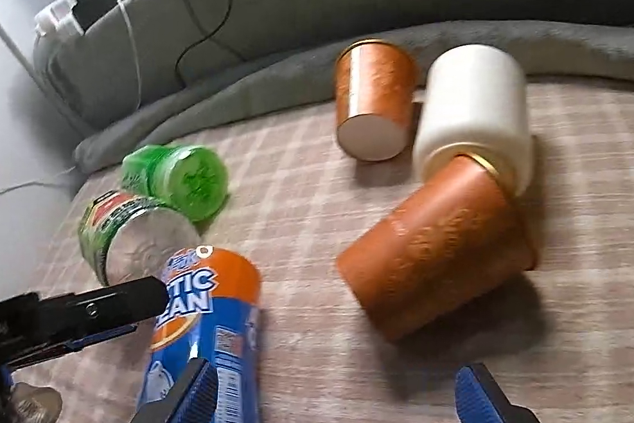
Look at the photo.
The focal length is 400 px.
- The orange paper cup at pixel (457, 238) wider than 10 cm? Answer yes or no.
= no
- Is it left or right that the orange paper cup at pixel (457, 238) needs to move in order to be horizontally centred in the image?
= left
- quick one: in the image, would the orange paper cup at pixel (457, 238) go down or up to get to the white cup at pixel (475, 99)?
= up
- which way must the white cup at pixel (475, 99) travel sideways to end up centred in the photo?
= left
